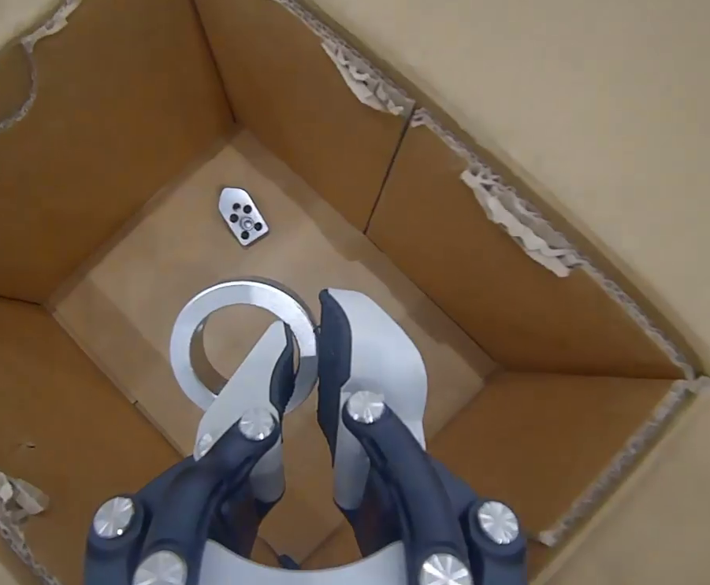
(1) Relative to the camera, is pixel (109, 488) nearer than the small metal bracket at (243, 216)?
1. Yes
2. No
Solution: 1. Yes
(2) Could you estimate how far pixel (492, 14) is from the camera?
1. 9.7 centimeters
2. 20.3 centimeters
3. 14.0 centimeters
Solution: 3. 14.0 centimeters
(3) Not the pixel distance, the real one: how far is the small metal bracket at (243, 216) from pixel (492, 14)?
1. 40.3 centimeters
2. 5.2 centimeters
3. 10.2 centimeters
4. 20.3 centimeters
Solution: 4. 20.3 centimeters
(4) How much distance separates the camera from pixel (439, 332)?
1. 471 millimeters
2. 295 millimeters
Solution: 2. 295 millimeters
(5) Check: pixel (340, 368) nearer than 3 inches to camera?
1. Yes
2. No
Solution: 2. No
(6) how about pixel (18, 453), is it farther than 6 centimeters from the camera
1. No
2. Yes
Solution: 2. Yes
